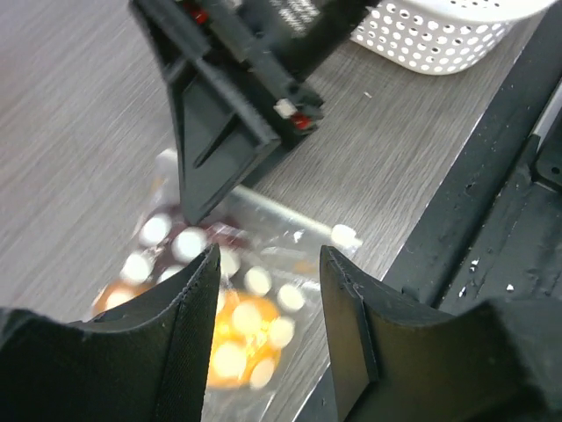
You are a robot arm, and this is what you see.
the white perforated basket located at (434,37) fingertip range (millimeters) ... 228
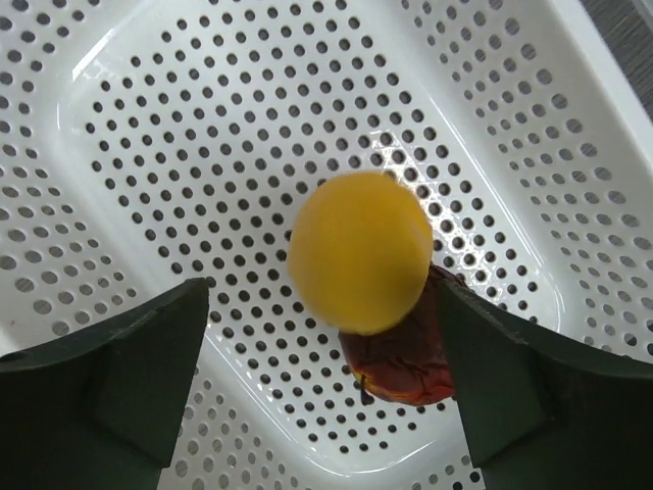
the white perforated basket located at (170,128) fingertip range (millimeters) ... 136
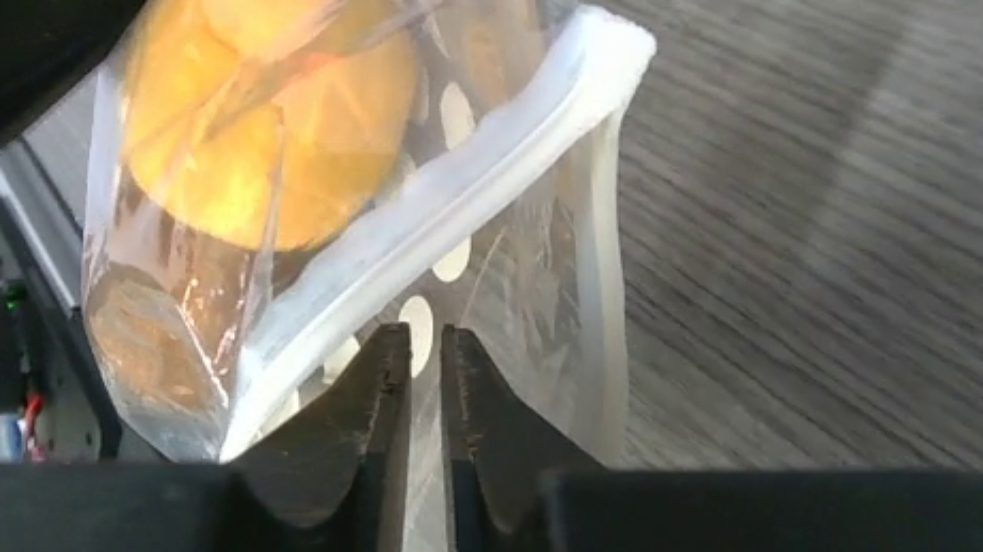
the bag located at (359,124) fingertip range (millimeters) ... 43
